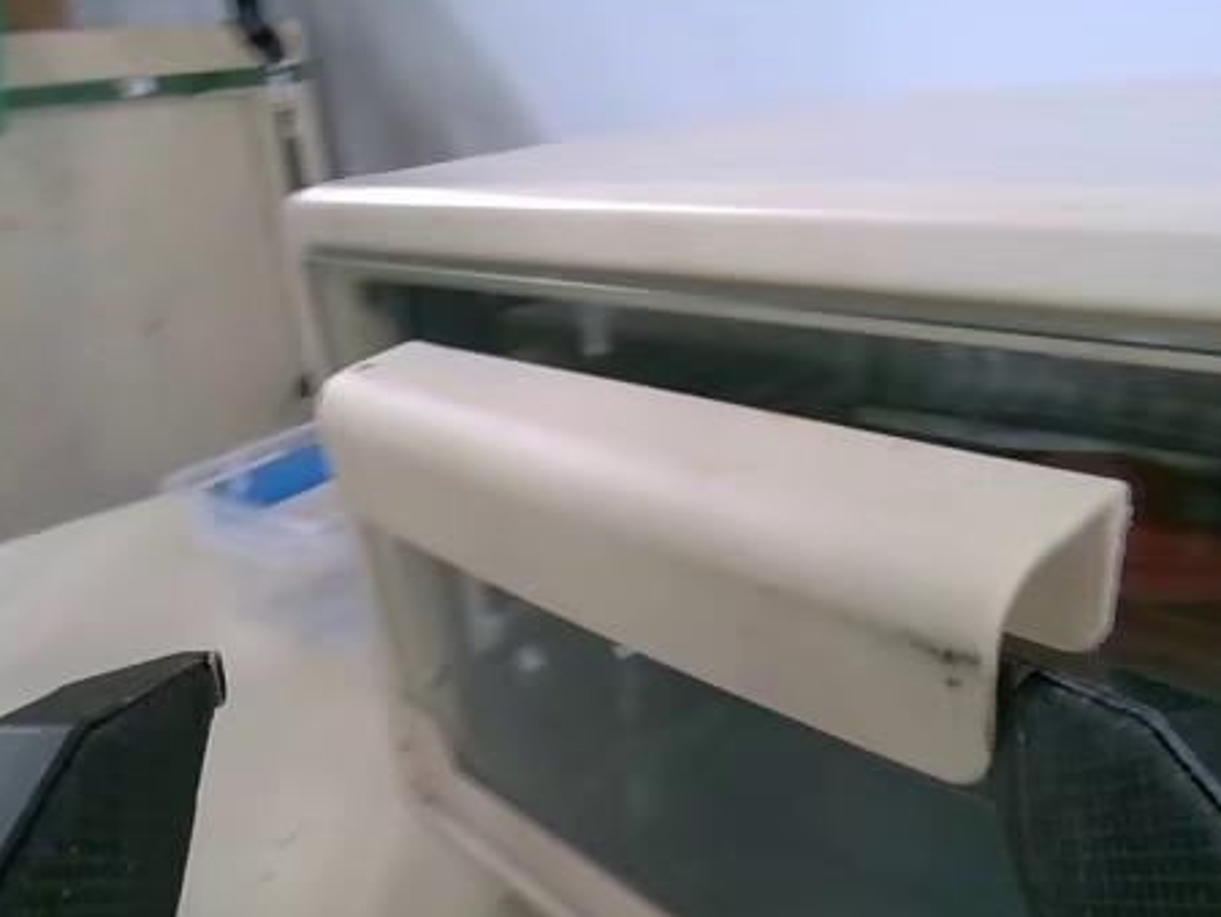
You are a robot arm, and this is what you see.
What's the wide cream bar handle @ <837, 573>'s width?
1.4 in.
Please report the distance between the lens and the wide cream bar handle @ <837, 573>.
4.0 in.
